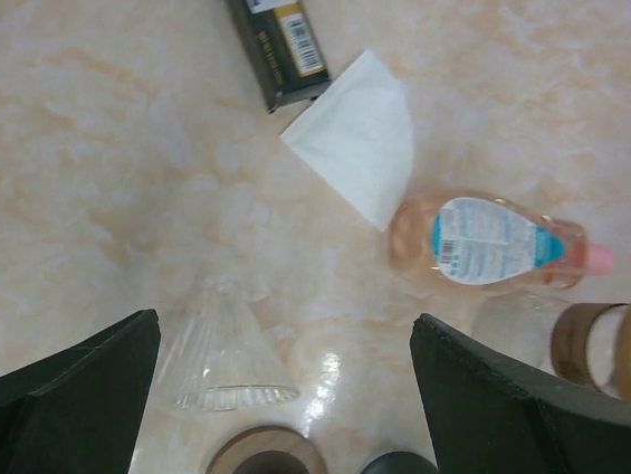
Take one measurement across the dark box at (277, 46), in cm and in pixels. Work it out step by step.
Physical size ≈ 5.1 cm
Edges: (249, 58), (313, 33)
Apparent size = √((313 − 249)² + (58 − 33)²) = 69 px
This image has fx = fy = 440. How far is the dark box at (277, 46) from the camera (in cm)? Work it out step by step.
Depth = focal length × physical size / apparent size = 440 × 5.1 / 69 = 32.5 cm
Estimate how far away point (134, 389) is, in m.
0.127
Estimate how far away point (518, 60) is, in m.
0.423
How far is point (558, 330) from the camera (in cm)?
31.2
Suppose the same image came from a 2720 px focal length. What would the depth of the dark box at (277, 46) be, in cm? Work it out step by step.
Depth = focal length × physical size / apparent size = 2720 × 5.1 / 69 = 201.0 cm
